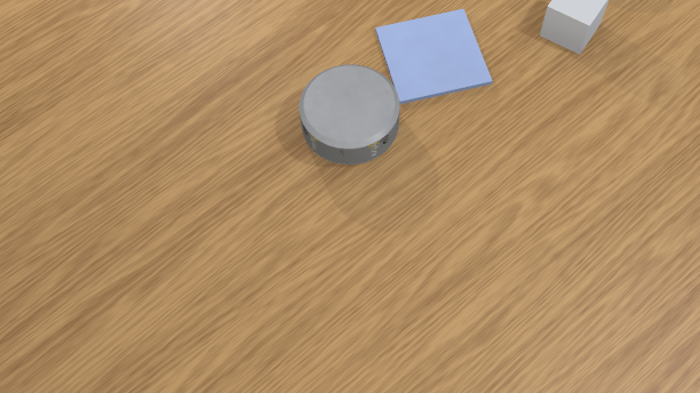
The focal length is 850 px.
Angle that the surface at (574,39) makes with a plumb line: 0°
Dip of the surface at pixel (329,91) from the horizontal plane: 0°
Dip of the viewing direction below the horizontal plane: 62°
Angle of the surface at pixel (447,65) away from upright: 90°
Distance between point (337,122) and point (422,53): 12.3 cm
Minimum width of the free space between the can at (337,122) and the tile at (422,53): 0.6 cm
